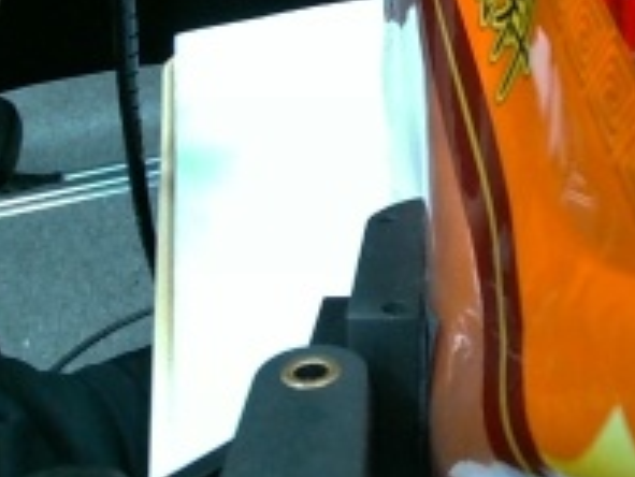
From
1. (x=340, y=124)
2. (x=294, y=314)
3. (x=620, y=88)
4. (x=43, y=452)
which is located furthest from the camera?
(x=340, y=124)

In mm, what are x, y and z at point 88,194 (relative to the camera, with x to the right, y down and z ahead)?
(-436, -87, 1460)

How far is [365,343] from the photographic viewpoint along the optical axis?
0.091 meters

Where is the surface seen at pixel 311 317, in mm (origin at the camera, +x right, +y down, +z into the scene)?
(-1, 37, 339)

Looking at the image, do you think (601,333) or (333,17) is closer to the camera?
(601,333)

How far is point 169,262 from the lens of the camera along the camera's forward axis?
381 millimetres

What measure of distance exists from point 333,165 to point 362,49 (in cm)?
11.1

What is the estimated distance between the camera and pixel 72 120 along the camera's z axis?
5.379ft

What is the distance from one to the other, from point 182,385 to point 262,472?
27.3cm

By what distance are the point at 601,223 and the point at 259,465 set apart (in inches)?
1.52

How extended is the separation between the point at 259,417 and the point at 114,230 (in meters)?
1.361

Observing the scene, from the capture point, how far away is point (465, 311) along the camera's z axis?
75mm

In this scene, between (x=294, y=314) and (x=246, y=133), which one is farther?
(x=246, y=133)

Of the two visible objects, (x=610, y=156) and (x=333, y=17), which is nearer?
(x=610, y=156)

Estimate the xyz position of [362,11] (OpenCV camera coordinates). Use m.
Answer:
(0.034, -0.165, 0.502)

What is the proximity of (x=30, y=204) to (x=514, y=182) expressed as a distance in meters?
1.512

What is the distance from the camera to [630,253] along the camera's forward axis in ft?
0.163

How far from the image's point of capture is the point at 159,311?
36.2cm

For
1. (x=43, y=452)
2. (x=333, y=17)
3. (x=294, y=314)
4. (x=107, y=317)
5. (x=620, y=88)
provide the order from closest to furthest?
(x=620, y=88) → (x=294, y=314) → (x=43, y=452) → (x=333, y=17) → (x=107, y=317)

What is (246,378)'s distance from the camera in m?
0.324

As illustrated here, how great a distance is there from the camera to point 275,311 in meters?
0.345

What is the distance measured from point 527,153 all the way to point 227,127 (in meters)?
0.391

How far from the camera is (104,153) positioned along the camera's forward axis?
1.548 meters
